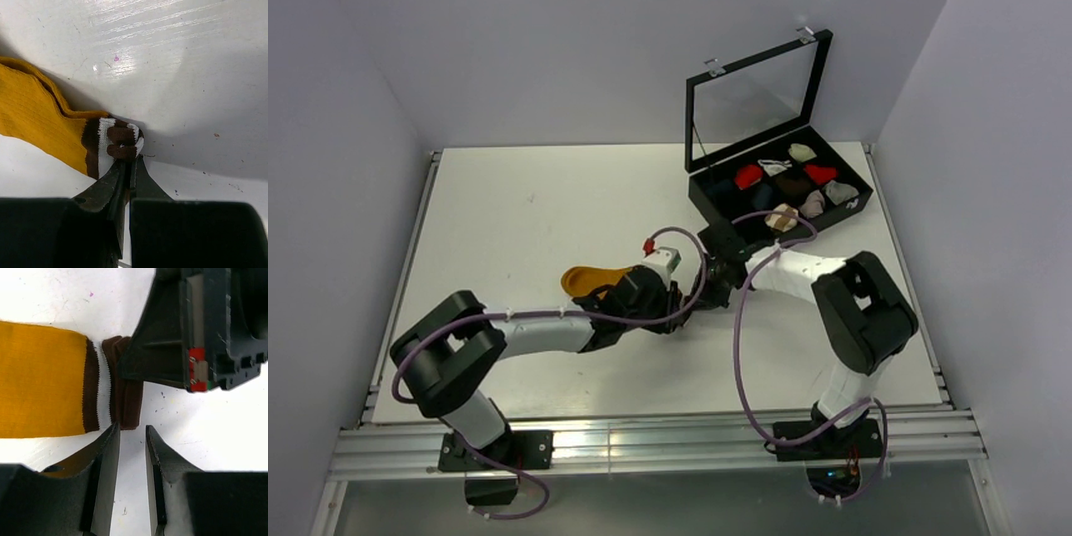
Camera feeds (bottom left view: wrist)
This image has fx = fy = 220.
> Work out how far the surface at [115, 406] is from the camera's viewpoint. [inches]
7.1 in
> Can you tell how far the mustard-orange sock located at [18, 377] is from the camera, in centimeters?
15.8 cm
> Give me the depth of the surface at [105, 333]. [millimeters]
182 mm
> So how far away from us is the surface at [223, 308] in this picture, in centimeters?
8.1 cm
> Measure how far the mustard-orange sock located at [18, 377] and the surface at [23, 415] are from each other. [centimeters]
2.8 cm
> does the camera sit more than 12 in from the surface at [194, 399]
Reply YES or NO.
NO
